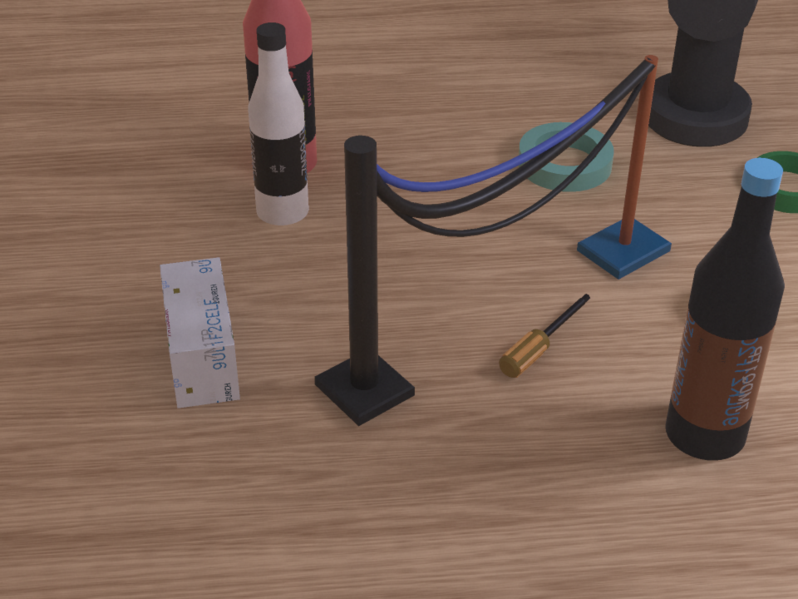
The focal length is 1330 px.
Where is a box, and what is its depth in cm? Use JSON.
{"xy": [199, 333], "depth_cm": 125.0}
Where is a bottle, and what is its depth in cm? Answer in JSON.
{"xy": [729, 326], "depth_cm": 112.4}
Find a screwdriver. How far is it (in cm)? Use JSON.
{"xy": [534, 344], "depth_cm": 131.3}
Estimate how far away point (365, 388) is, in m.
1.274
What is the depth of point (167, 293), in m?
1.295
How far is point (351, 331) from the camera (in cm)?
123.5
